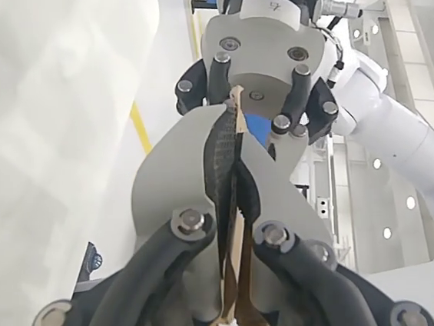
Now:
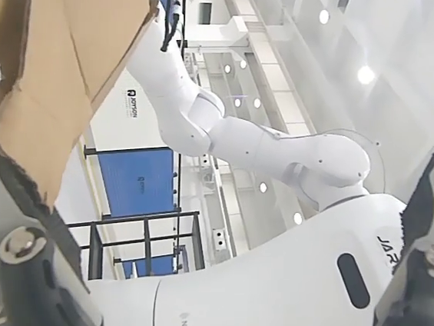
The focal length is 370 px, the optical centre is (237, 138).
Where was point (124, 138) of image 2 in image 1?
hidden
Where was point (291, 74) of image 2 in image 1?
[429, 45]
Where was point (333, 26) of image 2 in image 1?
out of view
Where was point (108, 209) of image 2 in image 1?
hidden
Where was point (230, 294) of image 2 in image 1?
hidden
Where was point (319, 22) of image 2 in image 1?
out of view
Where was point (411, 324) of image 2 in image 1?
on the gripper
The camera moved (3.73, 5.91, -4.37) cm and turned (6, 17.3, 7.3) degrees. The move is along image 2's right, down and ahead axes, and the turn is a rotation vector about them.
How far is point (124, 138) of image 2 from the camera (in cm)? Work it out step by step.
Match in image 1: hidden, so can't triangulate
Depth by eye: about 425.8 cm
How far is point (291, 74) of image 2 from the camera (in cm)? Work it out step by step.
Match in image 1: (429, 45)
Lens distortion: small
Corrected for the turn = (429, 45) rotated by (-6, -17.3, -7.3) degrees = (292, 78)
Disparity in y = 78 - 74 = 4 px, too small to triangulate
Depth by eye: about 652.6 cm
